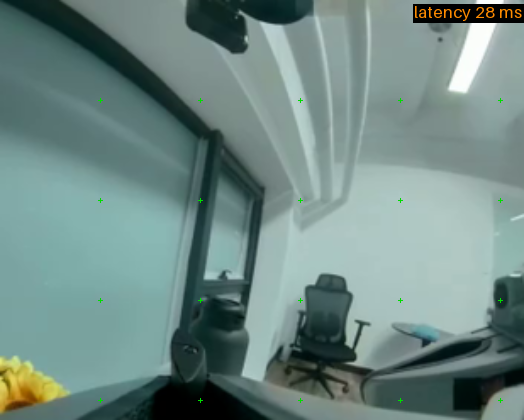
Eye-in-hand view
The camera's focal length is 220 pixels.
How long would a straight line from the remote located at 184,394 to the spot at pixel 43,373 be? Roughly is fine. 79 cm
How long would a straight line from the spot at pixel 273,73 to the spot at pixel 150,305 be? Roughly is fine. 128 cm
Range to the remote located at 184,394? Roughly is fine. 6 cm
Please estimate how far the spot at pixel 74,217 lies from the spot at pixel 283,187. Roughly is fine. 167 cm
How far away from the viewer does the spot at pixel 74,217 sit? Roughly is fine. 54 cm
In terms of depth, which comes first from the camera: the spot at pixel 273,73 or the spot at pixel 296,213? The spot at pixel 273,73
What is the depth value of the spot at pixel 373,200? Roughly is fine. 285 cm
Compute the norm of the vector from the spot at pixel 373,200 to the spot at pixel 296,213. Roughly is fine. 117 cm
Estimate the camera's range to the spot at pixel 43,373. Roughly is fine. 35 cm
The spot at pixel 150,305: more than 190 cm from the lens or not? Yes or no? No
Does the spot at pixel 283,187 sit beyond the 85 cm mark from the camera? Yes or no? Yes
